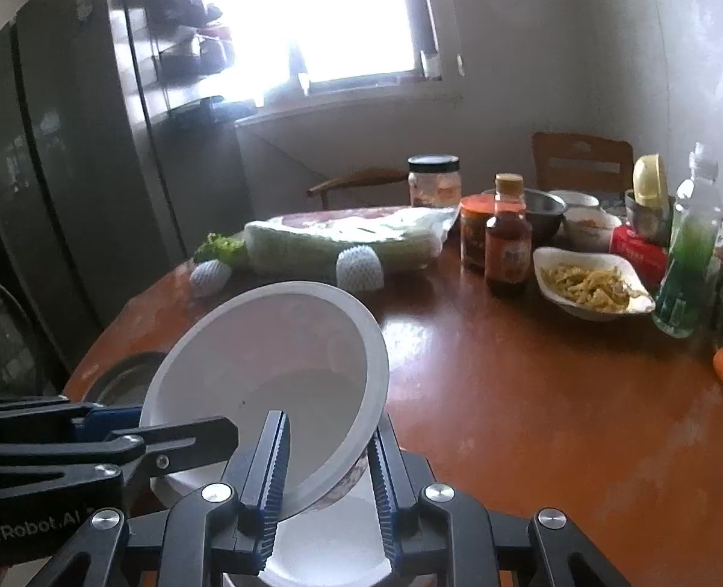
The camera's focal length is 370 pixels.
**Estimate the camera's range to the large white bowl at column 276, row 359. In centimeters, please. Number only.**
18.0

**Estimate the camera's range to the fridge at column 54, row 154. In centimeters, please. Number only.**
83.6

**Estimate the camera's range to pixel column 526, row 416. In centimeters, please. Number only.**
29.4

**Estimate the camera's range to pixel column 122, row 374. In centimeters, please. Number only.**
32.9

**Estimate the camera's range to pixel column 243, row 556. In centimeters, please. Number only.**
6.0

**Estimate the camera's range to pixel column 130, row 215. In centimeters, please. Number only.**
92.1

